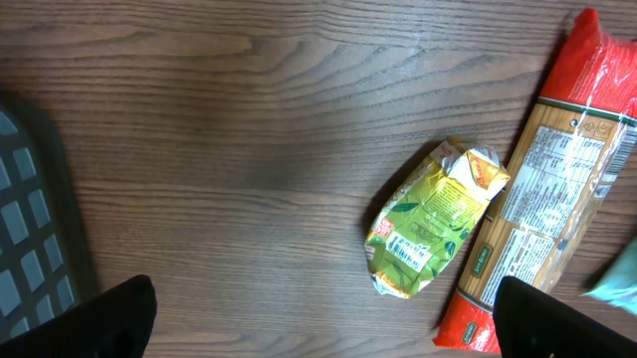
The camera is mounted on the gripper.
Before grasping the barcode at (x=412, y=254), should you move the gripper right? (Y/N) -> Y
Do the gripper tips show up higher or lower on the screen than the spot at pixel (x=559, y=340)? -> higher
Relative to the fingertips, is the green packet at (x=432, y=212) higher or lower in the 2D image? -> higher
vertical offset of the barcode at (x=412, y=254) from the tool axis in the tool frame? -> down by 9.7 centimeters
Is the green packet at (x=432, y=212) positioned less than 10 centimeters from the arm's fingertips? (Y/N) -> N
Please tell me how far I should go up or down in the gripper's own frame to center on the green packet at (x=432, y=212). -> down by 5.7 centimeters
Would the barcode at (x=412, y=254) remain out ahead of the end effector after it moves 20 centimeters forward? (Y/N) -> N
